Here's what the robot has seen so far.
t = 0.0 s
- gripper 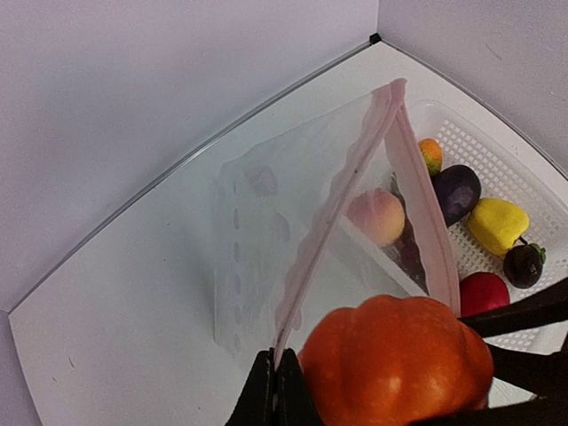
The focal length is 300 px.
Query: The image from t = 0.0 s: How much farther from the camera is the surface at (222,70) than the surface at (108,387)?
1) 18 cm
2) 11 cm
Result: 2) 11 cm
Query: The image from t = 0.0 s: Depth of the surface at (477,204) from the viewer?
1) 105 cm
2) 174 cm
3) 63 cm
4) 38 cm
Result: 4) 38 cm
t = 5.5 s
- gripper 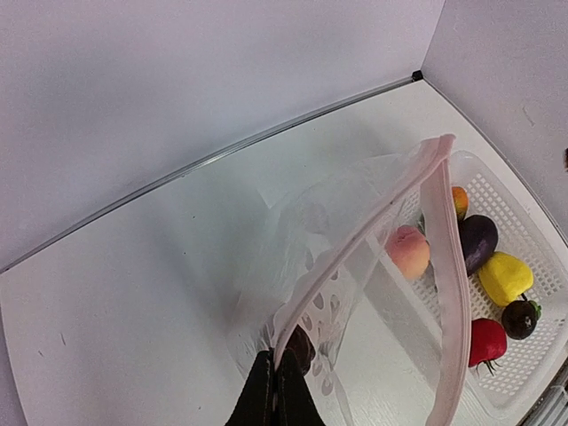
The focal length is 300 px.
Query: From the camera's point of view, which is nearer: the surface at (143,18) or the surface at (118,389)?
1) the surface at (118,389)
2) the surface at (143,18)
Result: 2) the surface at (143,18)
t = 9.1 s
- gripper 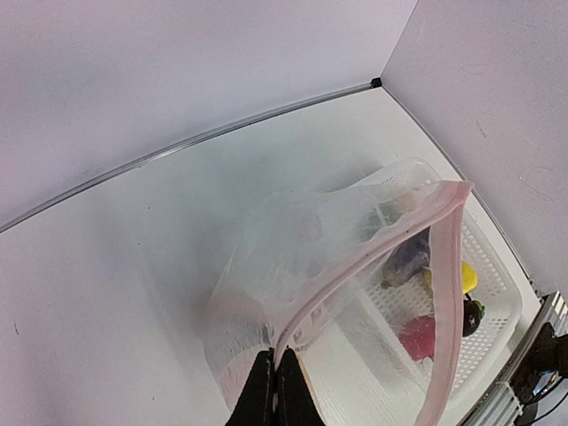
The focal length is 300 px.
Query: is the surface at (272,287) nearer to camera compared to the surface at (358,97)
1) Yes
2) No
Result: 1) Yes
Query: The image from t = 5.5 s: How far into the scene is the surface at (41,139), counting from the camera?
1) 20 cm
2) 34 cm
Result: 2) 34 cm
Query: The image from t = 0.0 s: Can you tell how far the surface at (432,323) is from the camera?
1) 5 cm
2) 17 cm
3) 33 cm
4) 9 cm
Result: 4) 9 cm
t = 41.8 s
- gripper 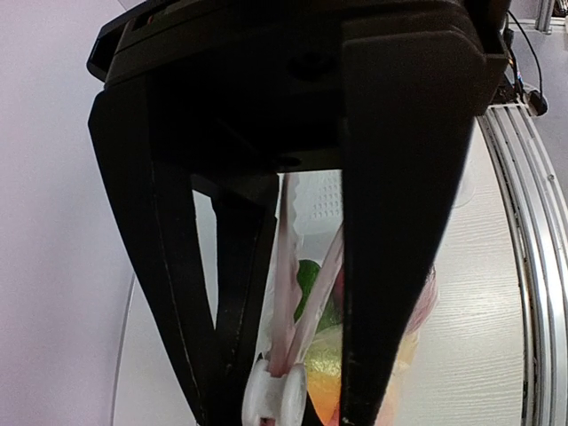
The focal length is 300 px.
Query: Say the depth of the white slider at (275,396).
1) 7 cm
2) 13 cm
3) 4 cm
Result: 1) 7 cm
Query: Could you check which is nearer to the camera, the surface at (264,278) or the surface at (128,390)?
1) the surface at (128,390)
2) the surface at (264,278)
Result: 2) the surface at (264,278)
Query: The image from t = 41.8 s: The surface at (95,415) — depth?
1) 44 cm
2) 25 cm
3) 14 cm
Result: 1) 44 cm
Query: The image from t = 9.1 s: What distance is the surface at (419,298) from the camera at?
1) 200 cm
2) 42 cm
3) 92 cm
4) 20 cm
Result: 2) 42 cm
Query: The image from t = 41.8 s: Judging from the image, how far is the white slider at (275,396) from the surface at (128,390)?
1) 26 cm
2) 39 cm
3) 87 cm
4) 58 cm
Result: 4) 58 cm
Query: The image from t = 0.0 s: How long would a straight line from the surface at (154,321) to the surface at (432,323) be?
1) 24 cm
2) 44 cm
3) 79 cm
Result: 2) 44 cm
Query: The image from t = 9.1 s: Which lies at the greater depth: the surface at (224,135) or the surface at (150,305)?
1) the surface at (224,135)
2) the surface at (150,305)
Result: 1) the surface at (224,135)
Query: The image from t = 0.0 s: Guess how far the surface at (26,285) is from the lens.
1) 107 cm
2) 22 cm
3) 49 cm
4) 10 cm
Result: 3) 49 cm
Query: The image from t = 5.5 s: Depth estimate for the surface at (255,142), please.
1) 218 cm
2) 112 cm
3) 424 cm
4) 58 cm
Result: 4) 58 cm
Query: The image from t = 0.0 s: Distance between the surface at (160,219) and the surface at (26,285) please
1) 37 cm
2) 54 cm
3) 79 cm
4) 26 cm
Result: 1) 37 cm
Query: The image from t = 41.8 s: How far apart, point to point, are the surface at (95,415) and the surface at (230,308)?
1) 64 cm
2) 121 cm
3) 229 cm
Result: 1) 64 cm
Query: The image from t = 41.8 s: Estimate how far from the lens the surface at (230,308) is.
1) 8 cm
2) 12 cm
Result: 1) 8 cm
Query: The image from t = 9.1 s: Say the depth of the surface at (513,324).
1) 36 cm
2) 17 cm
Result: 1) 36 cm
